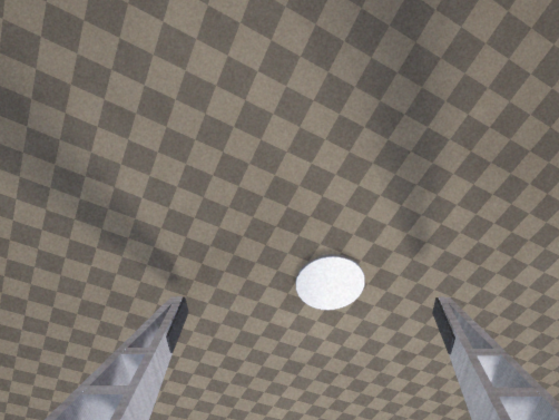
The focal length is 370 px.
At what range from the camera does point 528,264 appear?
133 mm

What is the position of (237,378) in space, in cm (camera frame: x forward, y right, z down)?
(16.6, -1.8, 7.6)

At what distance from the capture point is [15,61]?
100mm

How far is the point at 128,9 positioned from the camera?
94 millimetres

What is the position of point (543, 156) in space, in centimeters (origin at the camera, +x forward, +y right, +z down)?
(11.1, 8.4, -1.7)

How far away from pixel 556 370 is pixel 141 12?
0.721 ft

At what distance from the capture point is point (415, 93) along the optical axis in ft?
0.34

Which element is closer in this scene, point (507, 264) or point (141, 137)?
point (141, 137)

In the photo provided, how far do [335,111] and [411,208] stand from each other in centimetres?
4.3

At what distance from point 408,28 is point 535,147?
0.185ft

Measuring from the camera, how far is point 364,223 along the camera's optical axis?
0.407ft

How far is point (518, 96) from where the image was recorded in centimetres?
10.2

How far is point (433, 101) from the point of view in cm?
10.3

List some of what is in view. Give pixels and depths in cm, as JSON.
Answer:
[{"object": "coin", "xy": [330, 281], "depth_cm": 13.5}]

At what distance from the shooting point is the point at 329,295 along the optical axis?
0.14 meters

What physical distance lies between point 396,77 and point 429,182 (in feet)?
0.12
